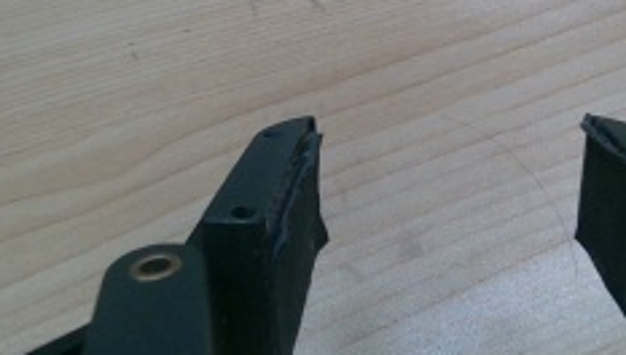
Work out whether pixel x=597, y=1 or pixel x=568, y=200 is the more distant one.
Pixel x=597, y=1.
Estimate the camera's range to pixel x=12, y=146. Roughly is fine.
19 cm.
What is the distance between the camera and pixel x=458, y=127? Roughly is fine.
17 cm.
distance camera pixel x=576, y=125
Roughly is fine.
16 cm.
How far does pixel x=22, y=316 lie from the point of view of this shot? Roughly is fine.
16 cm.
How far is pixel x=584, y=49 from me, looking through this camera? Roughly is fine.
18 cm.
